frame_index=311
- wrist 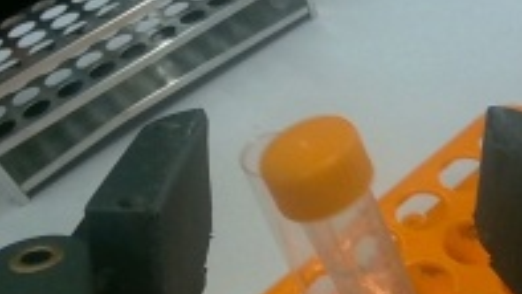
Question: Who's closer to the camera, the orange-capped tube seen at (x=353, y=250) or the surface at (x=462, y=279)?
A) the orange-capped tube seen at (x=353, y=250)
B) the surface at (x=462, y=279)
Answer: A

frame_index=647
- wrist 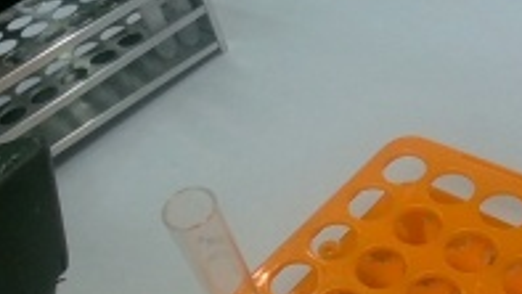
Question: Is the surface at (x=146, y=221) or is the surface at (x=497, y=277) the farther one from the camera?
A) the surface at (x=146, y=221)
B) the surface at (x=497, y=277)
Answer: A

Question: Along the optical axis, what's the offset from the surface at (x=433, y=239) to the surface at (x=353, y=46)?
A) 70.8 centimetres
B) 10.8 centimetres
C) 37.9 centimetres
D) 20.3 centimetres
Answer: D

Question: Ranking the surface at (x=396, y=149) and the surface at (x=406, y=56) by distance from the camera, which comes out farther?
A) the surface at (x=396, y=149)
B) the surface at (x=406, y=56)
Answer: B

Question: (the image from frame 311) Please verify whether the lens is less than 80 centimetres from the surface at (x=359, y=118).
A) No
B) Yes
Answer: B

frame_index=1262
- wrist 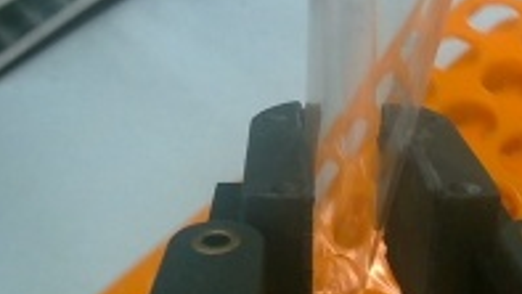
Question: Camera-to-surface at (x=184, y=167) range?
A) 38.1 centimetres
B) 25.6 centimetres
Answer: B

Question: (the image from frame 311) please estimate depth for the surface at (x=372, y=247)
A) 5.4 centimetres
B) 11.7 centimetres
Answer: B

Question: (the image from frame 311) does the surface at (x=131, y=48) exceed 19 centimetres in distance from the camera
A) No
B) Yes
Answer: B

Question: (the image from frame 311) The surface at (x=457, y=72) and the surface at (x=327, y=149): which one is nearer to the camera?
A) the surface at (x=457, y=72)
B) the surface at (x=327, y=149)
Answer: B

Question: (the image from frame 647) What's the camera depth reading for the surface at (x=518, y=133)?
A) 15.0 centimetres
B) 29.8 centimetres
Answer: B

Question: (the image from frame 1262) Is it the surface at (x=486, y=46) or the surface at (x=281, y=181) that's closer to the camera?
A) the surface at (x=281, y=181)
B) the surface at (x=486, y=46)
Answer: A

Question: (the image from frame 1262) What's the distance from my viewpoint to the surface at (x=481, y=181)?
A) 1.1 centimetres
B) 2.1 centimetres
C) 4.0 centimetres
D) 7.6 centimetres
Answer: D

